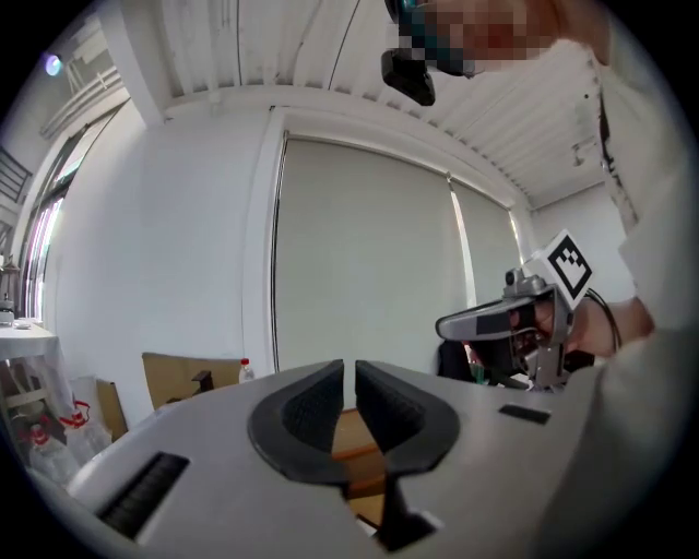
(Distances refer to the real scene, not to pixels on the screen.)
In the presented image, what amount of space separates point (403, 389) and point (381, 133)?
175.2 centimetres

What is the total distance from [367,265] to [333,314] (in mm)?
399

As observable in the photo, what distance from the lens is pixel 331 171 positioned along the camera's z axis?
1148mm

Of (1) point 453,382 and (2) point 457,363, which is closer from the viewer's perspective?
(1) point 453,382

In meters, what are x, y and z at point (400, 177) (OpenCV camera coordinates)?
(0.474, -0.965, 1.363)

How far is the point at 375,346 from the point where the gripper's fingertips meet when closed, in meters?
1.025

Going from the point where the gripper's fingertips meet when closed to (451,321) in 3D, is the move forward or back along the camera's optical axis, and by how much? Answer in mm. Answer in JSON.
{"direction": "forward", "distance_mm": 54}

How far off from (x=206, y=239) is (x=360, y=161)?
1309mm

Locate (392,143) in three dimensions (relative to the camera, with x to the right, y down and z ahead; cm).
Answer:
(40.2, -128.1, 125.6)

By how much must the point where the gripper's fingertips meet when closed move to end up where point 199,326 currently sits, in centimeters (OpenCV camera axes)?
(-71.4, 16.7, 49.2)

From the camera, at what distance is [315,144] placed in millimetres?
1147

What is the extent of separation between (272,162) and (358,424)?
4.900ft

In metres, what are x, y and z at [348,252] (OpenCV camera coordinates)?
(-0.004, -0.184, 1.086)

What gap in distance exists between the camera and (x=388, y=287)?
1.137 m

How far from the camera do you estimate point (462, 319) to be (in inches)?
6.18

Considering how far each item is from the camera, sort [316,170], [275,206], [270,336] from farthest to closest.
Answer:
[316,170], [275,206], [270,336]

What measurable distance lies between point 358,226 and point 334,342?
798 mm

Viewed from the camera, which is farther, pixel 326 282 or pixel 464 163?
pixel 464 163

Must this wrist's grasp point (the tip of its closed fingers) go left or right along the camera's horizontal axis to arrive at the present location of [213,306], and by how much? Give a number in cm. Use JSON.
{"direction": "left", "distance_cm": 64.3}

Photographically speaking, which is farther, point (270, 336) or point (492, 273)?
point (492, 273)

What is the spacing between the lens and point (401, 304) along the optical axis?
1.153 metres

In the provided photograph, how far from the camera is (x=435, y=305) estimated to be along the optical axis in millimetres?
1256

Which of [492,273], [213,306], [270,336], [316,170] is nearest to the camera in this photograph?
[213,306]

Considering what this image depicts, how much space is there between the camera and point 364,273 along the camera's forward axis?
3.594 ft

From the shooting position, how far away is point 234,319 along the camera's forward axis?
658 mm

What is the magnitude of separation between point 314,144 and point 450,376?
2250mm

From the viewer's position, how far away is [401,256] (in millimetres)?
1216
